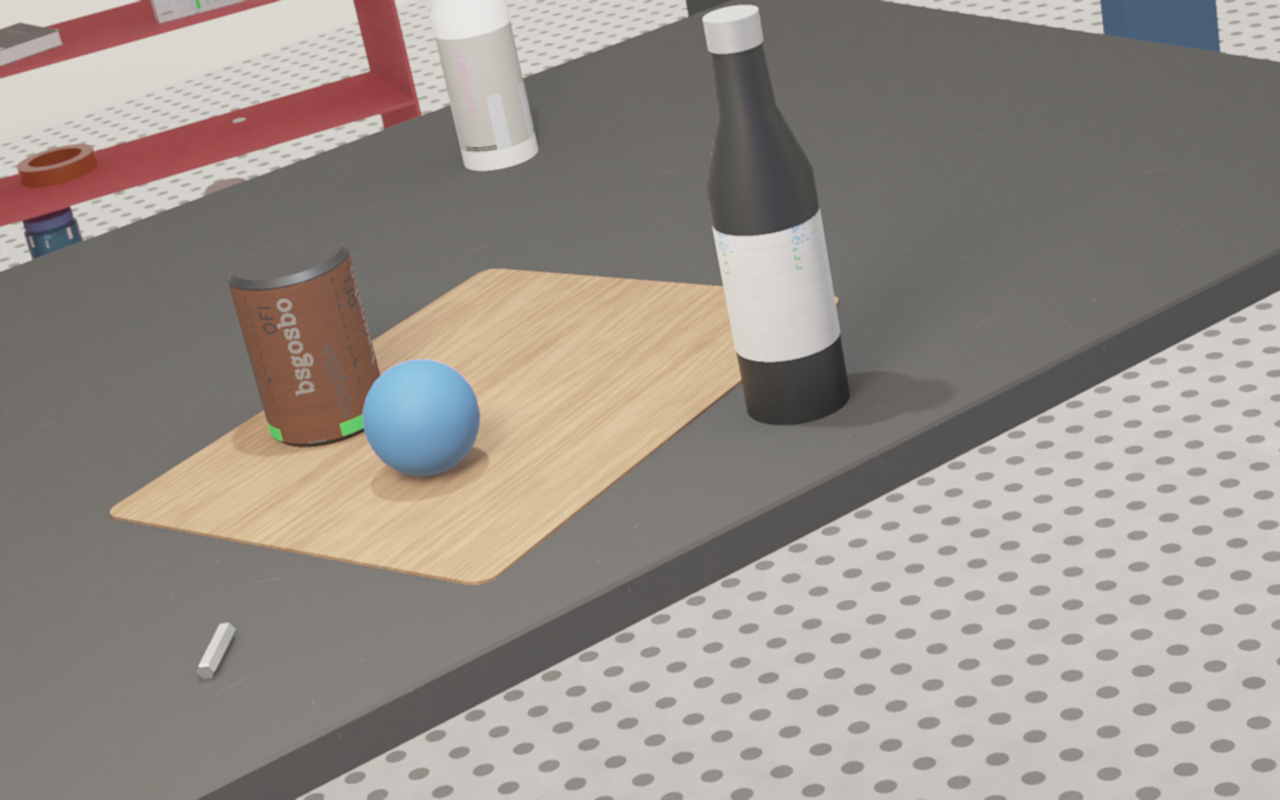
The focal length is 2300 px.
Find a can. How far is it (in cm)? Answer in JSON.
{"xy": [306, 339], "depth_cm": 135.5}
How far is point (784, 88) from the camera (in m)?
1.884
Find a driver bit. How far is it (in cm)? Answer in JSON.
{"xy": [216, 651], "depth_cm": 116.1}
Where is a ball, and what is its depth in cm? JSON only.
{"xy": [421, 417], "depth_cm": 127.9}
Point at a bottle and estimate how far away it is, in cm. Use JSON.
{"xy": [769, 237], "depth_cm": 124.9}
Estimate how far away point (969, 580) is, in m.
2.883
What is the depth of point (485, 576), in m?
1.193
